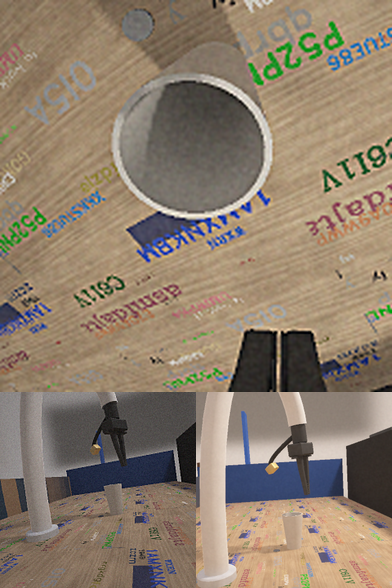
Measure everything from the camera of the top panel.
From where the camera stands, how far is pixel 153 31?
0.763 ft

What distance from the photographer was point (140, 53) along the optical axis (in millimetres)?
241

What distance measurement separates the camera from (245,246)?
320 millimetres

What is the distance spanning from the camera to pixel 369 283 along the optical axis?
33.1cm

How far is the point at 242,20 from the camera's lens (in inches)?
8.73

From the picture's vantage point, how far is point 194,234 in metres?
0.32

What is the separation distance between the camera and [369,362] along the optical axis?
0.41 m
